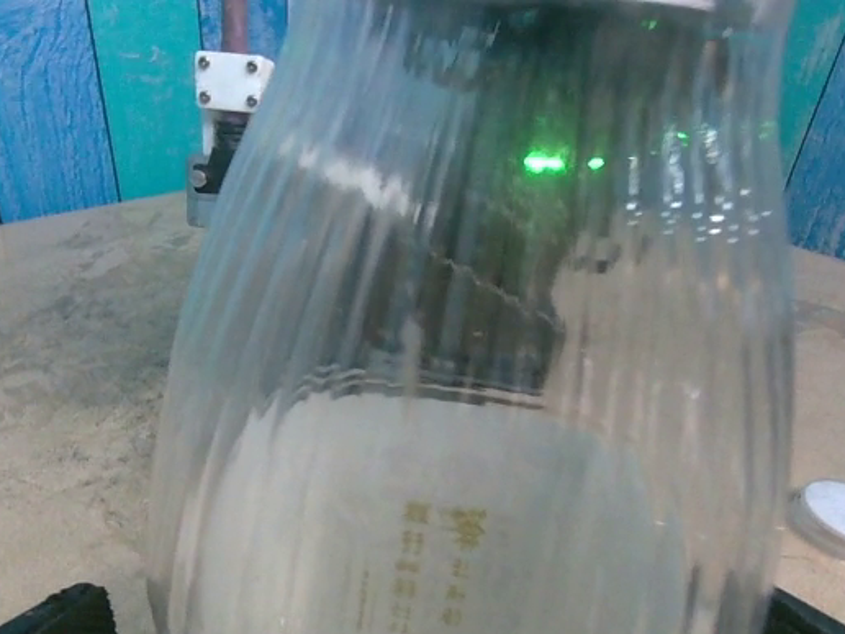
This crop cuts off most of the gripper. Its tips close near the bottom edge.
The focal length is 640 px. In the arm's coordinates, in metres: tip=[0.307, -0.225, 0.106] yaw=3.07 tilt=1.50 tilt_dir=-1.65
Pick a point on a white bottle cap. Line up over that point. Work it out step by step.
White bottle cap: at (839, 516)
Where the gripper would land: below the image
Gap right in the image: about 0.177 m
Gap up in the image: about 0.129 m
Image right, in the arm's axes = (cos(yaw), sin(yaw)) = (cos(3.07), sin(3.07)) = (-0.997, 0.072)
Image up, in the arm's axes = (-sin(yaw), cos(yaw)) = (-0.072, -0.997)
Move = gap right * image right + gap up * image up = 0.177 * (-0.997, 0.072) + 0.129 * (-0.072, -0.997) = (-0.186, -0.116) m
Goal = tip + move = (0.307, -0.225) + (-0.186, -0.116) = (0.121, -0.341) m
Distance to move = sqrt((-0.186)^2 + (-0.116)^2) = 0.219 m
Lined up already (within 0.02 m)? 0.219 >= 0.02, so no
